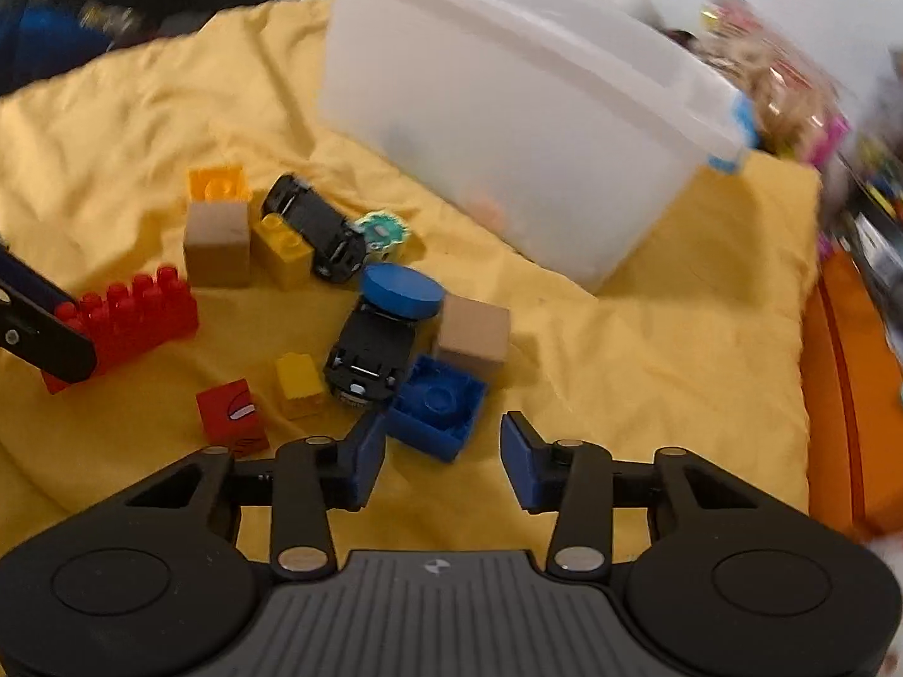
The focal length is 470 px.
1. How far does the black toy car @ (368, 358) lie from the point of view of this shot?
17.8 centimeters
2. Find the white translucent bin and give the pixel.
(514, 152)
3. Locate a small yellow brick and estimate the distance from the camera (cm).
(300, 383), 16.2 centimeters
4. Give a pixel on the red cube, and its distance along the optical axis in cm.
(232, 412), 14.2 centimeters
